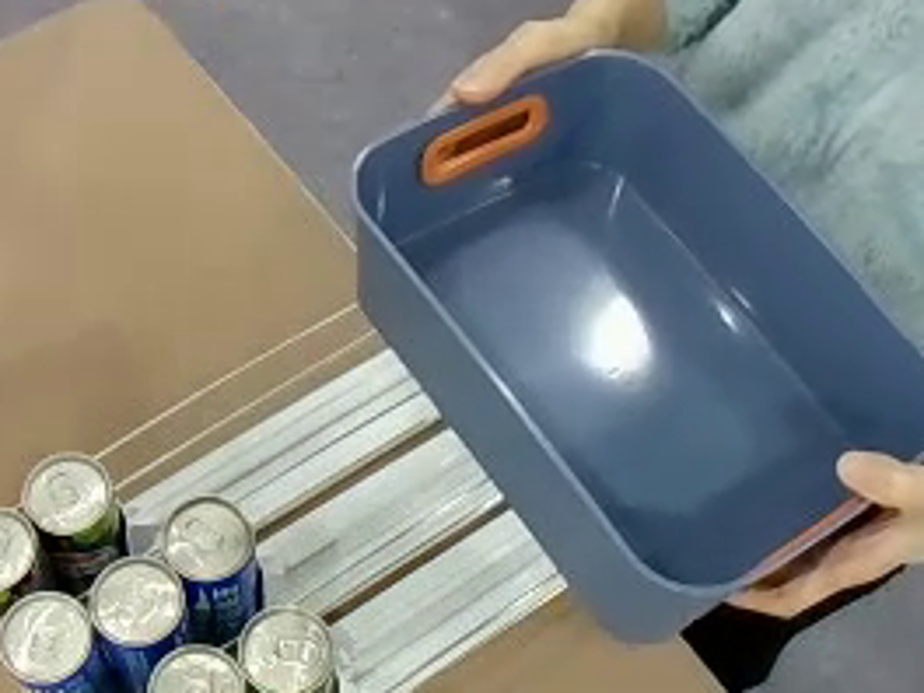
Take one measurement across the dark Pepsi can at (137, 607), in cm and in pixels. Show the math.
Real size ≈ 5.9 cm
Edge pixels: (125, 563), (154, 667)
Apparent size = √((154 - 125)² + (667 - 563)²) = 108 px
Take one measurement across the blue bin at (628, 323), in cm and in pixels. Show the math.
Real size ≈ 28.8 cm
Edge pixels: (477, 108), (801, 548)
Apparent size = √((801 - 477)² + (548 - 108)²) = 546 px
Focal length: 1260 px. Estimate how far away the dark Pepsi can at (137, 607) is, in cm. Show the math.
Depth = focal length · real size / apparent size = 1260 · 5.9 / 108 = 68.8 cm
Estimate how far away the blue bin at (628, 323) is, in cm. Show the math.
Depth = focal length · real size / apparent size = 1260 · 28.8 / 546 = 66.5 cm
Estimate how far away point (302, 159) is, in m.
2.050
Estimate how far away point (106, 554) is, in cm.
73.9
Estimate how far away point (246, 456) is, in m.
0.852
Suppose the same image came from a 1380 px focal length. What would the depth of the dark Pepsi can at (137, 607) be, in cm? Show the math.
Depth = focal length · real size / apparent size = 1380 · 5.9 / 108 = 75.4 cm
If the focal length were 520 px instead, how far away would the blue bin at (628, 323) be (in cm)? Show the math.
Depth = focal length · real size / apparent size = 520 · 28.8 / 546 = 27.4 cm
